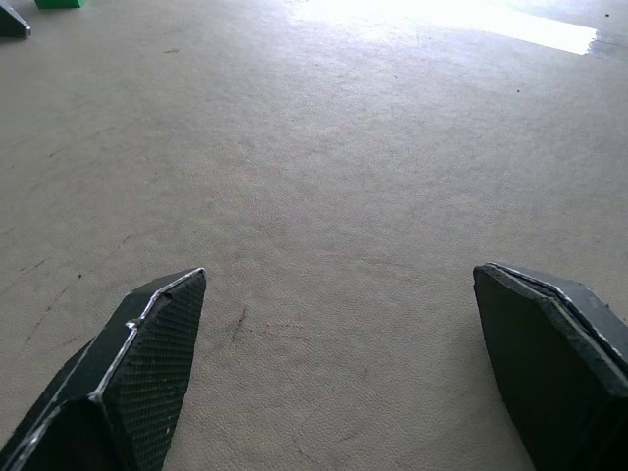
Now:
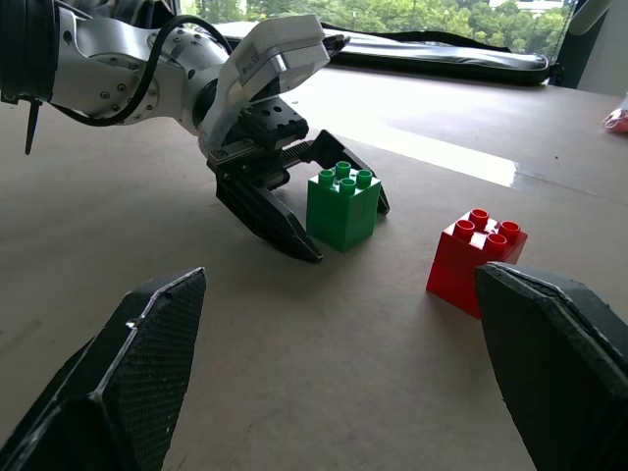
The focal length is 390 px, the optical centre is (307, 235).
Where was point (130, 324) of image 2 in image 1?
on the gripper
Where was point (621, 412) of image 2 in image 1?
on the gripper
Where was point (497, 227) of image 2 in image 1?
moved
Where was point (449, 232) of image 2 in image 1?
moved
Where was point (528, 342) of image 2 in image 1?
on the gripper
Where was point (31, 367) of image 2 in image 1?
out of view
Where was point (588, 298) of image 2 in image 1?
on the gripper
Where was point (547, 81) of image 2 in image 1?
out of view
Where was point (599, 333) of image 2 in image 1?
on the gripper
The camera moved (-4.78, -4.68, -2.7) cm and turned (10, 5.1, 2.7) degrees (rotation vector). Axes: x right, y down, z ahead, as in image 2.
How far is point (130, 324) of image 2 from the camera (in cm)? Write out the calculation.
Same point in image 1: it moves with the camera, so can't triangulate
Depth by eye ~ 6.8 cm
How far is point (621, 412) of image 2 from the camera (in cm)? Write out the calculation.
Same point in image 1: it moves with the camera, so can't triangulate
Depth by eye ~ 5.5 cm
